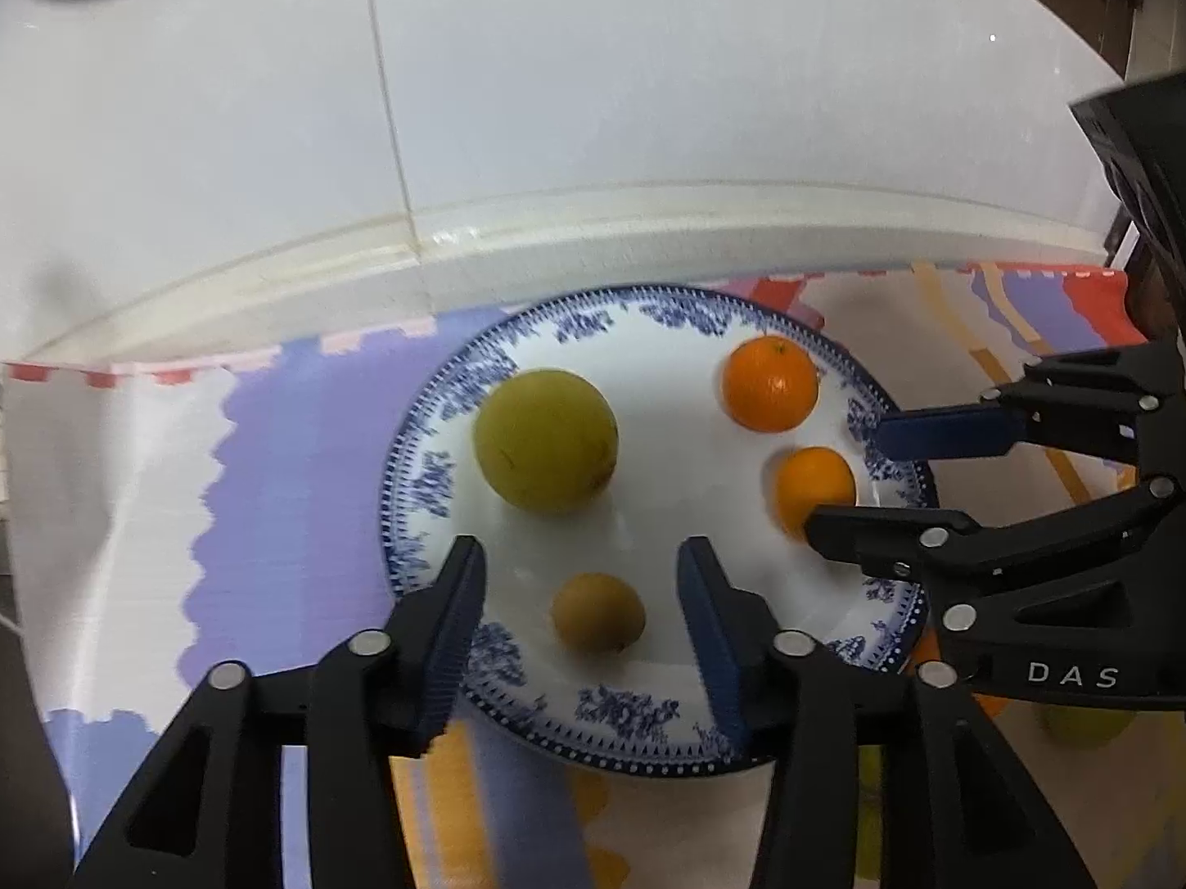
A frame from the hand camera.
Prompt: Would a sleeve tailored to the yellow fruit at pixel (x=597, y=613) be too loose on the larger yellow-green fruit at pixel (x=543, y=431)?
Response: no

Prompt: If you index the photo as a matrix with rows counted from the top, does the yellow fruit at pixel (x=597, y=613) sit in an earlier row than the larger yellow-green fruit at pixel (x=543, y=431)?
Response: no

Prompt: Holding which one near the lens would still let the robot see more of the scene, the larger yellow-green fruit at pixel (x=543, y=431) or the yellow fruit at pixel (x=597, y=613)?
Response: the yellow fruit

